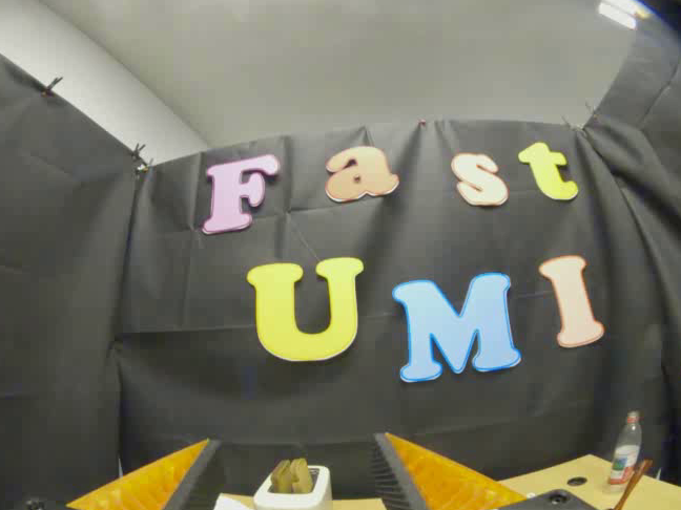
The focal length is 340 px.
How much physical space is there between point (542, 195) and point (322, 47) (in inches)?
92.72

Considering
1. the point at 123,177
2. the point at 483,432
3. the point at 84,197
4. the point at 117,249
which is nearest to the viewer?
the point at 483,432

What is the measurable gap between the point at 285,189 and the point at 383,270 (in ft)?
1.640

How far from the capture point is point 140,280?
3.712 ft

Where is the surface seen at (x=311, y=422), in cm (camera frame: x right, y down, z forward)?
(-7.1, 54.6, 85.3)

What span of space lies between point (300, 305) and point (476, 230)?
62.1 centimetres

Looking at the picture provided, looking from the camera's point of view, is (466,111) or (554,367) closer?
(554,367)

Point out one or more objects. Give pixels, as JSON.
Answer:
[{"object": "bottle", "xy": [625, 451]}]

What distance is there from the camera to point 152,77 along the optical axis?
2.608 m

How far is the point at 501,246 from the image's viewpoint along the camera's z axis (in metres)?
0.971

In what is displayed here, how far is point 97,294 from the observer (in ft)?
3.211

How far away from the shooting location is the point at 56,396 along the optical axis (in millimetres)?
662

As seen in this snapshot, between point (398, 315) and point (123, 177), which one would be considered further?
point (123, 177)

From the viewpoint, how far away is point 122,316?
1069mm

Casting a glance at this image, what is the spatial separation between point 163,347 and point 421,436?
35.62 inches

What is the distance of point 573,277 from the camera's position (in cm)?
84.1

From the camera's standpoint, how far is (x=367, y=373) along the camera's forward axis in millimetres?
897

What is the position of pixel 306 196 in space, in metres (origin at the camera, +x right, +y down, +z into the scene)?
(-0.117, -0.238, 1.177)
